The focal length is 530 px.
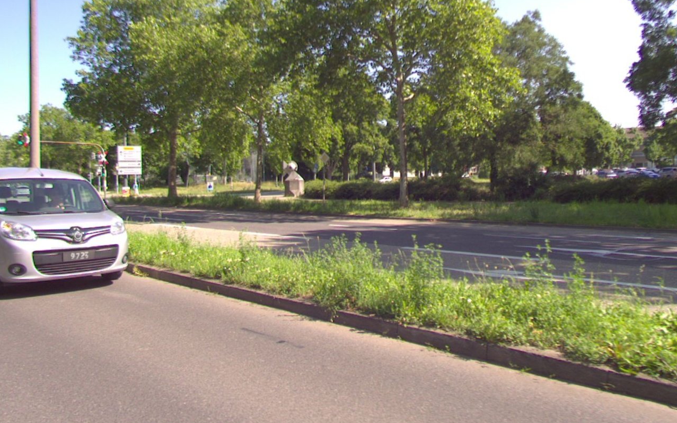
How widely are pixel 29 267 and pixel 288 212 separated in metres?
18.3

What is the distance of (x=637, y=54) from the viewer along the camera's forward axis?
2719 cm

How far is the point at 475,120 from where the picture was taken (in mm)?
22750

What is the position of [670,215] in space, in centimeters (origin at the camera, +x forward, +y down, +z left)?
(1540, 12, -1004)

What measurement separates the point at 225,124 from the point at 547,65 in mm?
21697

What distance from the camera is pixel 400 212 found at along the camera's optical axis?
22.8 m

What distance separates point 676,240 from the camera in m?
12.3

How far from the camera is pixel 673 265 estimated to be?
8.66m

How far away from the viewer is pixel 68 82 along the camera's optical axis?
41.2 m

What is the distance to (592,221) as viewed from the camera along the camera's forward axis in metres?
16.2

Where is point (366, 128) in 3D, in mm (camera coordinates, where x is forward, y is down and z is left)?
(51509, -8009, -2809)

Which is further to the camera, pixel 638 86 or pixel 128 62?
pixel 128 62

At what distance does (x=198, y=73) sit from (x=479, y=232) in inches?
739

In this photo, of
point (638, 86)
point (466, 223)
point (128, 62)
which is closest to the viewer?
point (466, 223)

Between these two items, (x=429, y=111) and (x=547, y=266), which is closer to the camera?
(x=547, y=266)

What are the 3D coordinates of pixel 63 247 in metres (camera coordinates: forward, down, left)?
(8.65, 0.53, 4.28)

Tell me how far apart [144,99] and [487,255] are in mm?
34013

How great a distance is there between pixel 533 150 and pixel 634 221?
58.8 ft

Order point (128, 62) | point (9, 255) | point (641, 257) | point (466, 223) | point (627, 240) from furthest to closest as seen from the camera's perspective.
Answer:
point (128, 62), point (466, 223), point (627, 240), point (641, 257), point (9, 255)

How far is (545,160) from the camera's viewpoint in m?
31.2

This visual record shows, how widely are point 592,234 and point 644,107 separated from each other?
33.8 ft

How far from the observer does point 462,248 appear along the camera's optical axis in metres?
11.5

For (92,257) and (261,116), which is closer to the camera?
(92,257)
